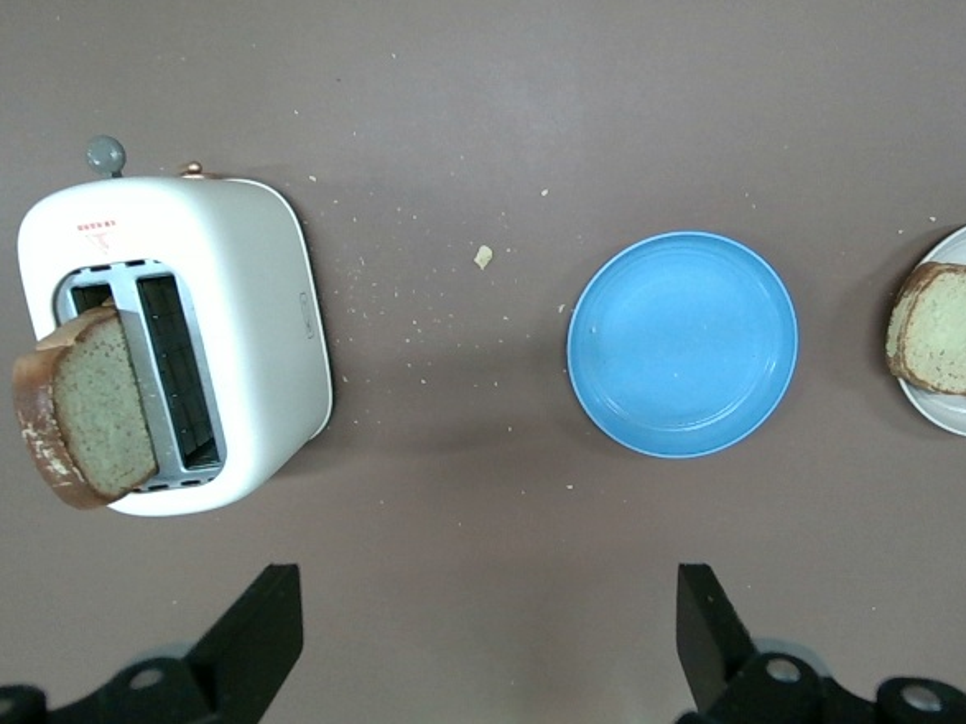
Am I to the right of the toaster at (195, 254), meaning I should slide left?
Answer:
yes
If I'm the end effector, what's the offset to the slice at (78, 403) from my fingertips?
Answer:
left: 9.6 in / up: 0.3 in / forward: 7.5 in
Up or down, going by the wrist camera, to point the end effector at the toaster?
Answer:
up
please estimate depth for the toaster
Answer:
15.4 in
